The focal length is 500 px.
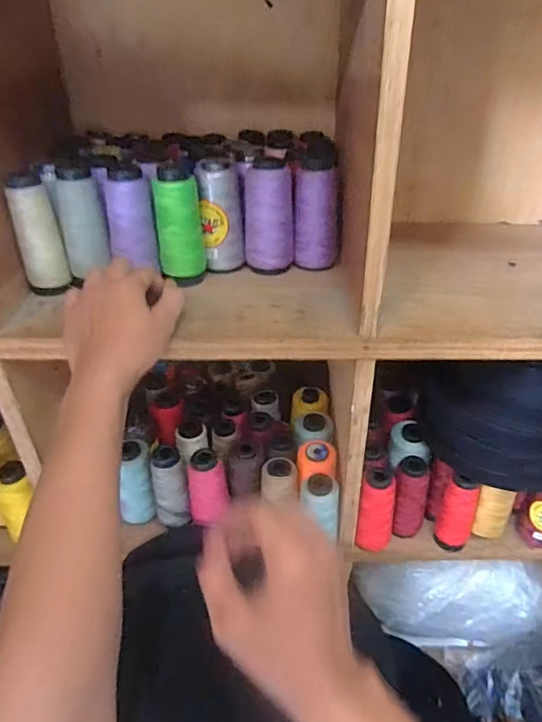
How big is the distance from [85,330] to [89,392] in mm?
68

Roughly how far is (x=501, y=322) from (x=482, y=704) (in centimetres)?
60.2

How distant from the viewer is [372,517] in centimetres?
58.5

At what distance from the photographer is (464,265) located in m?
0.56

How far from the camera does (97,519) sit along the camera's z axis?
298 millimetres

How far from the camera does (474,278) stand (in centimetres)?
52.9

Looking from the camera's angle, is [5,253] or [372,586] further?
[372,586]

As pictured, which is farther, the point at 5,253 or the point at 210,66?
the point at 210,66

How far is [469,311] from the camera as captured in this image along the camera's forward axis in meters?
0.47

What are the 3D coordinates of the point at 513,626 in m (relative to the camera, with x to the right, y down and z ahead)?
(0.365, 0.398, 0.730)

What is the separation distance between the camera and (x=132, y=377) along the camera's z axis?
0.40 meters

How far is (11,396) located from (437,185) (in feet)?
1.90

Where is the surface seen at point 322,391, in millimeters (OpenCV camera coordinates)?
(75, 43, 699)

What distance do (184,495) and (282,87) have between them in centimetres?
52.1

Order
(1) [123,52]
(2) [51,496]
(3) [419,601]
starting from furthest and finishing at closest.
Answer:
(3) [419,601] → (1) [123,52] → (2) [51,496]

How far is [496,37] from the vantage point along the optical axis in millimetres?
568

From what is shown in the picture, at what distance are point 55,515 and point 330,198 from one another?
1.295ft

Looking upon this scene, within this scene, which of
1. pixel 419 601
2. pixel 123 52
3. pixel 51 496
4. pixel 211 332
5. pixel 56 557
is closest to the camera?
pixel 56 557

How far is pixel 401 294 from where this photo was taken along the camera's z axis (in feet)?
1.62

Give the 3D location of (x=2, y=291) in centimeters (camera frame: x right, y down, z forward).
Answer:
(-24.4, -6.4, 46.6)

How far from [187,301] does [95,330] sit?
0.10m

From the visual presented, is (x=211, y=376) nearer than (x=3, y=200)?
No

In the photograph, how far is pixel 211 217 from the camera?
1.674ft
